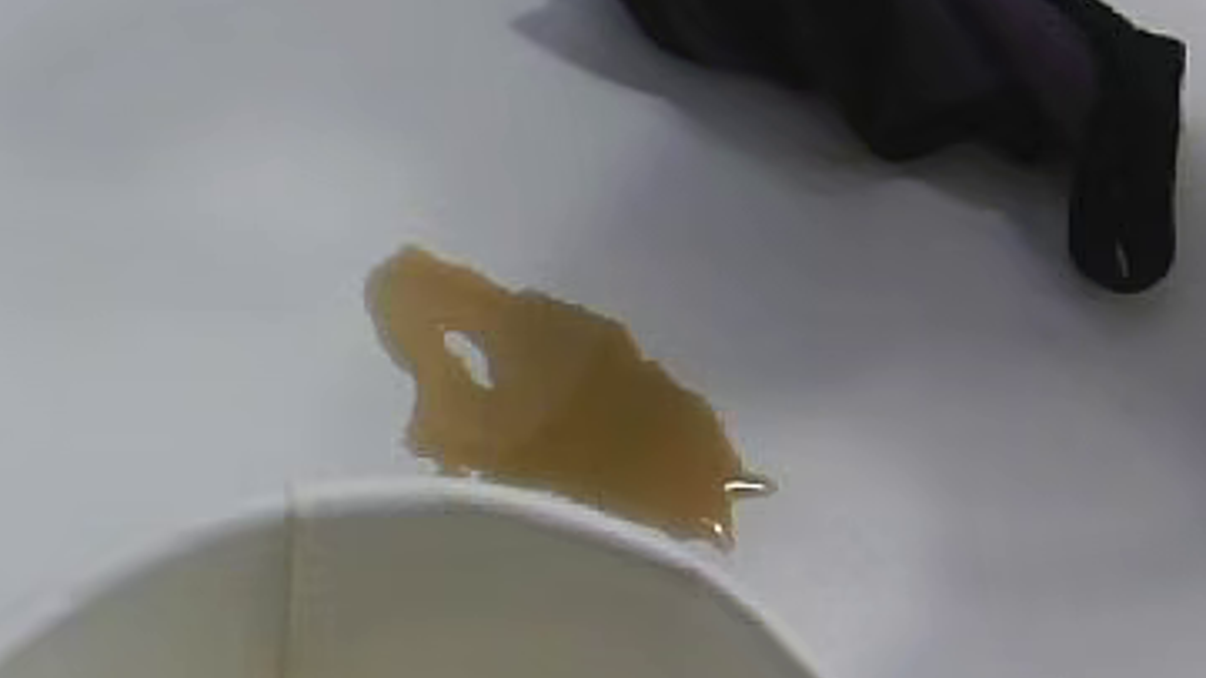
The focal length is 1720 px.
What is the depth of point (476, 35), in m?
0.35
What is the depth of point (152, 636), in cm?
14.2
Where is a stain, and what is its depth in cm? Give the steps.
Position in the image: (536, 389)
Endpoints: (381, 342), (771, 482)
Apparent size = sqrt((771 - 381)^2 + (482 - 342)^2) = 414 px
Real size ≈ 7.1 cm
Distance from the camera = focal length * real size / apparent size = 1720 * 7.1 / 414 = 29.5 cm
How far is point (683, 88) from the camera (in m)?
0.34
